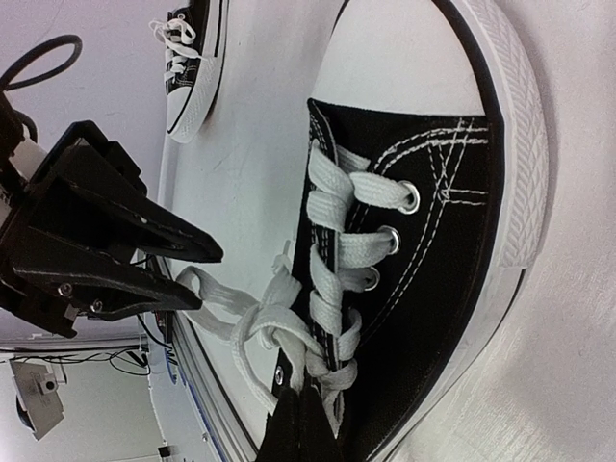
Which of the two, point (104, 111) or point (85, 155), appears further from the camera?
point (104, 111)

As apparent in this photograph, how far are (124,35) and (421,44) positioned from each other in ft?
2.049

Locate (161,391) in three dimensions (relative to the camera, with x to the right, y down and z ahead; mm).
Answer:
(-302, 345, 618)

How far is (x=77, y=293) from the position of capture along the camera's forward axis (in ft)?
0.421

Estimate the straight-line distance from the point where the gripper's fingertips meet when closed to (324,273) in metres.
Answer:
0.039

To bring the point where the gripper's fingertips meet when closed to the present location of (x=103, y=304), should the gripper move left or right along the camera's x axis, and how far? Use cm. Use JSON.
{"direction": "left", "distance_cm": 9.6}

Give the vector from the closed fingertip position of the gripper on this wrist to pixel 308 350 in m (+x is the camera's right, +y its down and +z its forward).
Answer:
(0.000, -0.015, 0.004)

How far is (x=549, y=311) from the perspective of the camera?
7.8 centimetres

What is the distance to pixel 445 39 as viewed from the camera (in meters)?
0.070

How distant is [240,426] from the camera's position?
70mm

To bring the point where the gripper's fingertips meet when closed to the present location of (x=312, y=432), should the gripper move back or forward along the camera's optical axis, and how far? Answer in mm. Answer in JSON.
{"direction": "back", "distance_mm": 27}

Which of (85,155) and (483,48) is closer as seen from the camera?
(483,48)

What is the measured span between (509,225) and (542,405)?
61mm

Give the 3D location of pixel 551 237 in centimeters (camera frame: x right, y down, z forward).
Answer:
(7.4, 0.2, 7.9)

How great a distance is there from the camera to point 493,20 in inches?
2.58

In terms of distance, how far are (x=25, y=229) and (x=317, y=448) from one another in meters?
0.132

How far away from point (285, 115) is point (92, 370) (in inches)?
51.26

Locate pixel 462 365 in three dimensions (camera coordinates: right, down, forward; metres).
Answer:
(0.049, 0.041, 0.088)

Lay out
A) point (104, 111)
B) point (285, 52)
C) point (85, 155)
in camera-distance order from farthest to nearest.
point (104, 111)
point (285, 52)
point (85, 155)

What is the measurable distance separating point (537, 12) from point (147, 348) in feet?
2.899

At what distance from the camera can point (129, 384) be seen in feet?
3.731

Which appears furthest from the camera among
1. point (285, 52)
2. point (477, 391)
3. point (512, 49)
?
point (285, 52)

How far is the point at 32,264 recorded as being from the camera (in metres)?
0.100

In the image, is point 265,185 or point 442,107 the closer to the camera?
point 442,107

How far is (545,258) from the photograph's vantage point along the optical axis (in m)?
0.080

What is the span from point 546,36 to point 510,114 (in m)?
0.044

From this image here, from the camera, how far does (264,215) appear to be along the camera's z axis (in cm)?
23.0
